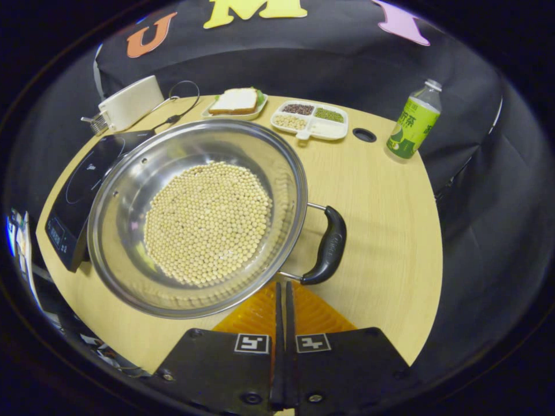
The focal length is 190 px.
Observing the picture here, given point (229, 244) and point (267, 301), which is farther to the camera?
point (229, 244)

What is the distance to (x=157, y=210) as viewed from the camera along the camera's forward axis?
23.1 cm

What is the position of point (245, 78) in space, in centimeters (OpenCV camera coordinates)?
(-11.6, -52.7, 50.1)

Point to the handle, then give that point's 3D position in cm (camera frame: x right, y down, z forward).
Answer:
(330,245), at (4.1, 3.3, 13.6)

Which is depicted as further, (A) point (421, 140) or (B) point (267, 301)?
(A) point (421, 140)

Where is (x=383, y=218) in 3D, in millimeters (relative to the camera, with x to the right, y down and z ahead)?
(152, 16, 236)

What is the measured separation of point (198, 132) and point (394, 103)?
61.9 centimetres

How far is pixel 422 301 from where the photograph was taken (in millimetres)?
160

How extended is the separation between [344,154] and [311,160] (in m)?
0.070

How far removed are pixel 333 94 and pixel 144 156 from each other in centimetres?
59.8

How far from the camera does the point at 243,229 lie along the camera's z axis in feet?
0.725

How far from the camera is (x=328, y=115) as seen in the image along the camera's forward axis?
0.376 meters

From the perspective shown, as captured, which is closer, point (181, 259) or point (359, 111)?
point (181, 259)

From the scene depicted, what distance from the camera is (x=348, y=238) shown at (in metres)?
0.221

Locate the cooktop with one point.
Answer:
[82,190]

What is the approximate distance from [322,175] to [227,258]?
0.196m

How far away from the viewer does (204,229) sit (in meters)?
0.221

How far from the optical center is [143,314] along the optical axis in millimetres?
159

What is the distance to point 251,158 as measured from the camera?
9.55 inches
